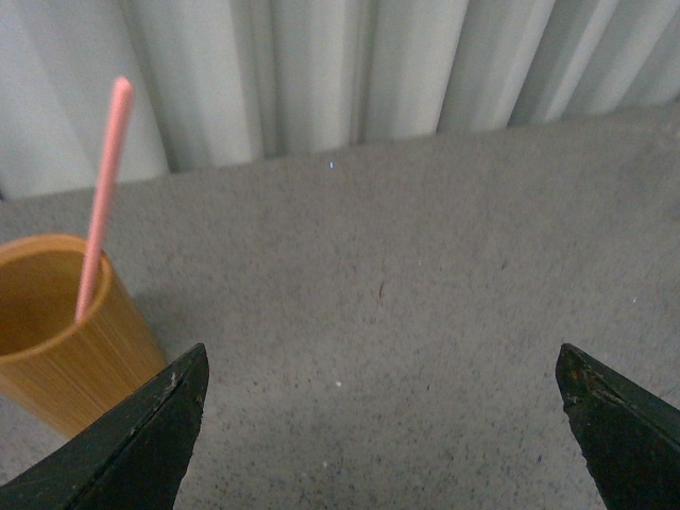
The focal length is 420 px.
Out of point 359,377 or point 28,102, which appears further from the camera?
point 28,102

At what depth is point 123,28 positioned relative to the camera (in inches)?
15.08

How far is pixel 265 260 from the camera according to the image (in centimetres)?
40.4

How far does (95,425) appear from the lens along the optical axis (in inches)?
2.83

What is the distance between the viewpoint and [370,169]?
507 millimetres

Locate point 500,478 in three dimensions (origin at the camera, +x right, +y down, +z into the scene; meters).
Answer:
(0.111, 0.151, 0.289)

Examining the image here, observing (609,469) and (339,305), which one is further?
(339,305)

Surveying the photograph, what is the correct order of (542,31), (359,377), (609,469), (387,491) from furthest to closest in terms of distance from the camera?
(542,31) → (359,377) → (387,491) → (609,469)

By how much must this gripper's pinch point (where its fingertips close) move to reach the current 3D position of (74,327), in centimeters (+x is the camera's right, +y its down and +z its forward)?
(-13.6, 1.0, 10.3)

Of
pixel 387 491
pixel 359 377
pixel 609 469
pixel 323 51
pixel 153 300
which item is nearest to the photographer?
pixel 609 469

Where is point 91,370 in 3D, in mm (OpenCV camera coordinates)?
(-132, 59, 223)

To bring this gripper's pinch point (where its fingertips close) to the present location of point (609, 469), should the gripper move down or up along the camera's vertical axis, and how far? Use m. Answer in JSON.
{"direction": "down", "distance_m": 0.019}

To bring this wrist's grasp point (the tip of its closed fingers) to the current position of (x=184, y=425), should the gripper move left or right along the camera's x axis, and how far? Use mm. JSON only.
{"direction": "left", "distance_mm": 40}

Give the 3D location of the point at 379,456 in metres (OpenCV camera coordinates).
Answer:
(0.028, 0.137, 0.294)

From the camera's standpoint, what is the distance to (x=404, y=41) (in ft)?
1.66

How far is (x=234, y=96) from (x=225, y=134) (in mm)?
50

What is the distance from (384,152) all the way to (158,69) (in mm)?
269

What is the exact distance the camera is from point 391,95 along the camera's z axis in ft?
1.83

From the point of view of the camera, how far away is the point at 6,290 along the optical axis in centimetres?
23.7

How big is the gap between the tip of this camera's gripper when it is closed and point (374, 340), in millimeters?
258

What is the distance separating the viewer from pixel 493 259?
421 millimetres

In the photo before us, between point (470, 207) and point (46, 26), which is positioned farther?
point (470, 207)

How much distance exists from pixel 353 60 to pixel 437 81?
0.380ft

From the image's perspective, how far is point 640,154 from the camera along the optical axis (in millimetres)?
563

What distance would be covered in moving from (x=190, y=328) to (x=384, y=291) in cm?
17.1

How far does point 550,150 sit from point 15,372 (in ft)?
1.95

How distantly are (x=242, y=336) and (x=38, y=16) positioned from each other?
301mm
